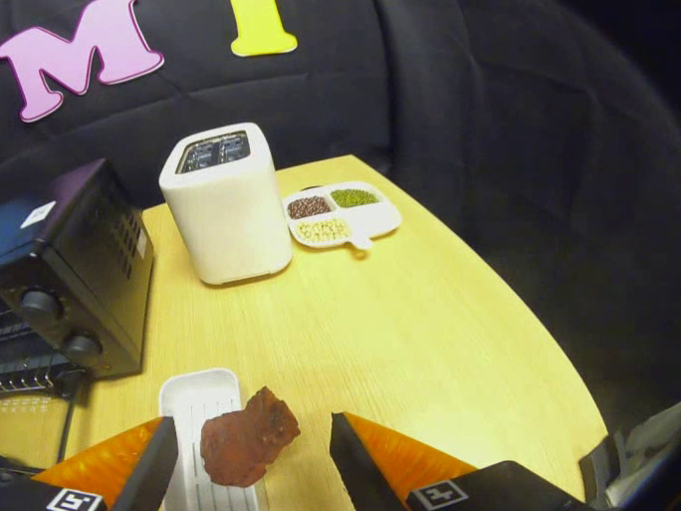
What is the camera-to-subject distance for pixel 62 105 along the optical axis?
0.433 meters

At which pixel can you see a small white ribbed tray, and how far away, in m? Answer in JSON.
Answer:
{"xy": [189, 394], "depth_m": 0.236}

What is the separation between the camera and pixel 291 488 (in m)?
0.185

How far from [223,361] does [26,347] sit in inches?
9.95

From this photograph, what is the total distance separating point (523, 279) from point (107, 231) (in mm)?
976

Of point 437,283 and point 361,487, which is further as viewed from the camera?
point 437,283

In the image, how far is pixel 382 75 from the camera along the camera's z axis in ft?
2.550

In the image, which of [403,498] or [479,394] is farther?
[479,394]

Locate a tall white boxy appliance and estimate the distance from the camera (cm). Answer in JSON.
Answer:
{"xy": [227, 207], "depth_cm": 31.2}

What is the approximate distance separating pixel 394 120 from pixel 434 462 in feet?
3.170

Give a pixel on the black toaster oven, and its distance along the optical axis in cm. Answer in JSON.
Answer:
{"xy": [38, 282], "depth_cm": 16.7}

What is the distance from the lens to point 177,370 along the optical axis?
0.895 ft

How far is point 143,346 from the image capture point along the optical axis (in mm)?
299

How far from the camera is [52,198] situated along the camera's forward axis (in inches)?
9.23

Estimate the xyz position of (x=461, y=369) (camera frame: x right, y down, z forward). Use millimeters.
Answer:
(117, 110, 267)

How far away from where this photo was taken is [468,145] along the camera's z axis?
2.626 feet

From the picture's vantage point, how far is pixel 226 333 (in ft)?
1.025

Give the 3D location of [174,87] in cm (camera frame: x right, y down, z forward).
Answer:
(-31.8, -43.7, 55.4)

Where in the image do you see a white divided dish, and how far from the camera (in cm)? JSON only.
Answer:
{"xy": [376, 222], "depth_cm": 42.7}

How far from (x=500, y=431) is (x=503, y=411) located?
0.021 meters

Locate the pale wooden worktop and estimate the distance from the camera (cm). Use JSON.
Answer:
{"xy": [416, 337], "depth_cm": 29.8}

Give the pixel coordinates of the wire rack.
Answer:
[13,379]

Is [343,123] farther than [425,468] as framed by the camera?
Yes
